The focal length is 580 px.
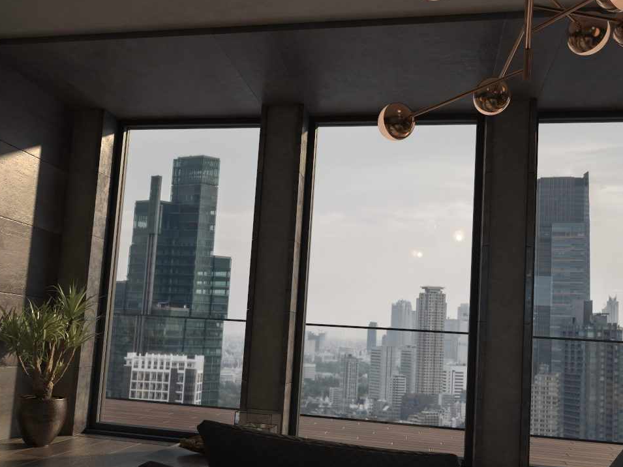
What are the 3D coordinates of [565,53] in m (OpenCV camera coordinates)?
(1.72, -1.21, 4.02)

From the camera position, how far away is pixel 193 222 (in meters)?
5.45

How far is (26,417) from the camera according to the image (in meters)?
4.36

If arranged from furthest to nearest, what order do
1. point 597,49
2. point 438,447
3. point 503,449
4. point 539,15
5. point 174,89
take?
point 174,89 > point 438,447 > point 503,449 > point 539,15 > point 597,49

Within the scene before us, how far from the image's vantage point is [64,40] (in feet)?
14.2

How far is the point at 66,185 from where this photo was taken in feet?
18.0

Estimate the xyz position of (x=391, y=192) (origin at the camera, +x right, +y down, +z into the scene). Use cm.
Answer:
(70, -35, 512)

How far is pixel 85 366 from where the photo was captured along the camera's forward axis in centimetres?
518

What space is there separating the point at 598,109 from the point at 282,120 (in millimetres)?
2630

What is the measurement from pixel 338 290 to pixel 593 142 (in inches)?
96.3

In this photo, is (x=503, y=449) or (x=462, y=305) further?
(x=462, y=305)

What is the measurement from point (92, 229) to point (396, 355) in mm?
2976

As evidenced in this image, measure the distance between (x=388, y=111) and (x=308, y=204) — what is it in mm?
2310

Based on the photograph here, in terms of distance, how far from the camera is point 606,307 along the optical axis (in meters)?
4.57

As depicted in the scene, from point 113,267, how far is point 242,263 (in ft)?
4.23

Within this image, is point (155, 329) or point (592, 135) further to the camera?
point (155, 329)

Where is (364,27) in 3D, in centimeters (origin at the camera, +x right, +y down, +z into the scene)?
(35, -133, 387)

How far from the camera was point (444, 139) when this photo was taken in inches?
201

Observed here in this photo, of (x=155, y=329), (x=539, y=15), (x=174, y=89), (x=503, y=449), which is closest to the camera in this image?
(x=539, y=15)

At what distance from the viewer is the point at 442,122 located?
5146 millimetres

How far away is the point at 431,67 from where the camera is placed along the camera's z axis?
14.2ft

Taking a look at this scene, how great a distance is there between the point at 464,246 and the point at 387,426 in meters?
1.66
